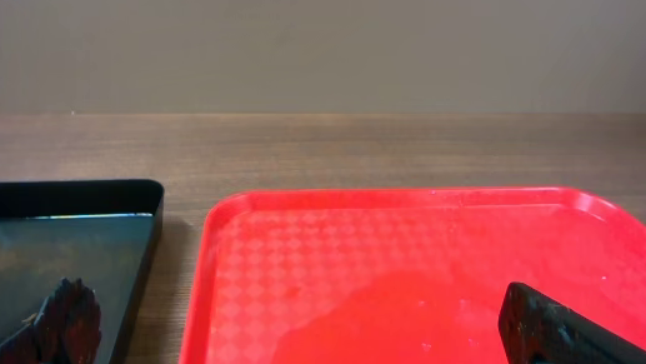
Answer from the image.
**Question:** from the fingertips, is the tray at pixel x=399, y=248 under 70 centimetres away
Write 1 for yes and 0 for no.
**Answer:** 1

